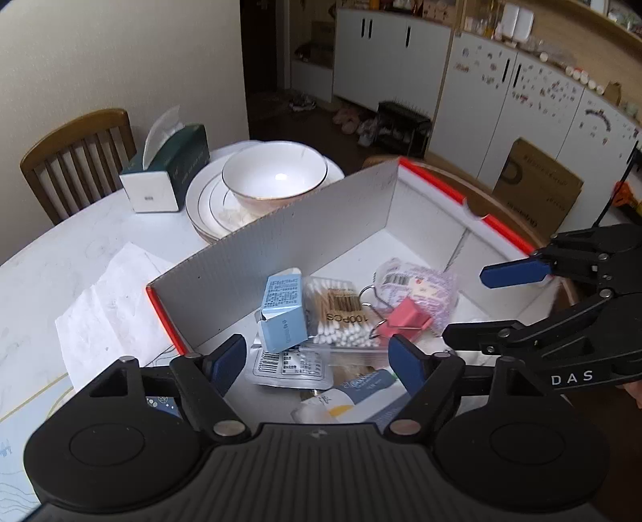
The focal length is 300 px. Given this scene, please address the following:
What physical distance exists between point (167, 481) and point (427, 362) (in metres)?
0.092

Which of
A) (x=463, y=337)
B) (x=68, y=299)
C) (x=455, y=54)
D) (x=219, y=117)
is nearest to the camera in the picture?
(x=463, y=337)

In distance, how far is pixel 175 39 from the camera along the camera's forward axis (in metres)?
0.736

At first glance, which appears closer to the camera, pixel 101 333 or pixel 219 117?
pixel 101 333

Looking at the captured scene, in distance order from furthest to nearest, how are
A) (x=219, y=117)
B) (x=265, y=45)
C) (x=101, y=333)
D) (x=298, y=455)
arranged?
(x=265, y=45) > (x=219, y=117) > (x=101, y=333) > (x=298, y=455)

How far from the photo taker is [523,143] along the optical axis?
1.221 metres

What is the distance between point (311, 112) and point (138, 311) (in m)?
2.536

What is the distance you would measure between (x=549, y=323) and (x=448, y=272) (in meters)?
0.218

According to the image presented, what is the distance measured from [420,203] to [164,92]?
40.83 inches

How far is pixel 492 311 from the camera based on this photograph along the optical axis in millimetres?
295

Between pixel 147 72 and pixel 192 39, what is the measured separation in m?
0.199

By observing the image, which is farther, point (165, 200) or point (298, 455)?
point (165, 200)

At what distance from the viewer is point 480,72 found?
1.249 metres

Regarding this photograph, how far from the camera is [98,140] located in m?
0.765

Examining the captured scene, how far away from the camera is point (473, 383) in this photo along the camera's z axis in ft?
0.272

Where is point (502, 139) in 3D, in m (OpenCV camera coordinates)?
(1.058, -0.731, 1.370)

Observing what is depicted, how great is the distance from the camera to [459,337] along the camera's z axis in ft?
0.552

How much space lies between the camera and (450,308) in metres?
0.273

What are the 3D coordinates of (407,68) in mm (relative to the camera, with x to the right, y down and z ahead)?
(590, -1312, 1607)

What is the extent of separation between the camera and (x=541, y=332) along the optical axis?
115 mm

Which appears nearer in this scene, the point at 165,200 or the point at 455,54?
the point at 165,200

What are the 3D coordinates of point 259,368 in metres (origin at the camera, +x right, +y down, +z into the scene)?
(-0.046, 0.079, 0.225)

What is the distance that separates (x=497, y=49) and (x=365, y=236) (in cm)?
162.6
